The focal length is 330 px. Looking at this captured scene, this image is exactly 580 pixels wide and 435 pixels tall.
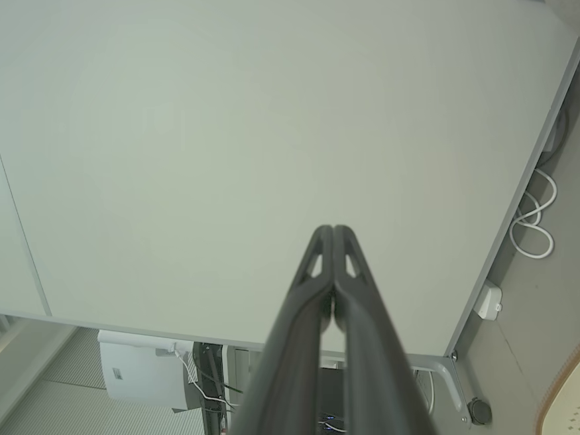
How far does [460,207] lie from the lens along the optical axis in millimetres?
686

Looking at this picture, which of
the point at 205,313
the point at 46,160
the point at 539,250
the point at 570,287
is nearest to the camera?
the point at 570,287

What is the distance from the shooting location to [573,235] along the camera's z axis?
21.98 inches

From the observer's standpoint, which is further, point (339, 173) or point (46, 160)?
point (46, 160)

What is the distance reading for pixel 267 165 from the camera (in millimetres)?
698

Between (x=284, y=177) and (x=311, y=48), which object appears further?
(x=284, y=177)

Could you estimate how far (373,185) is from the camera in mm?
688

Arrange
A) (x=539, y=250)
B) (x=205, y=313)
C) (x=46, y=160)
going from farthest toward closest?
1. (x=205, y=313)
2. (x=46, y=160)
3. (x=539, y=250)

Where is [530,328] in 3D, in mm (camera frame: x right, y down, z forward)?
(540, 252, 651)

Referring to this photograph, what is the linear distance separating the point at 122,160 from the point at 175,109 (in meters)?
0.173

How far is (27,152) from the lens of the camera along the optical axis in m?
0.753

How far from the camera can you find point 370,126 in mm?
630

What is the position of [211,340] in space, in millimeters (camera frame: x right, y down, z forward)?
(-226, 360, 978)

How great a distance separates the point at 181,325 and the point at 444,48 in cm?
93.6

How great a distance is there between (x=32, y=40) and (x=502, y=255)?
113.2cm

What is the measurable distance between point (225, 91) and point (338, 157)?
253 mm

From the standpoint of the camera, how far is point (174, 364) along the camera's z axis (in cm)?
110.9

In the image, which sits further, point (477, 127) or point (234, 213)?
point (234, 213)

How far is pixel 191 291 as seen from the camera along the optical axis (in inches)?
35.16

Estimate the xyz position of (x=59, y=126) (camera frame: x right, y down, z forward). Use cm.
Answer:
(-46.7, -18.6, 71.4)

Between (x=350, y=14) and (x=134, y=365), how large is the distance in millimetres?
1219

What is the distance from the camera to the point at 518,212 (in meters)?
0.728

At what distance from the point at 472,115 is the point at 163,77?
0.600 meters
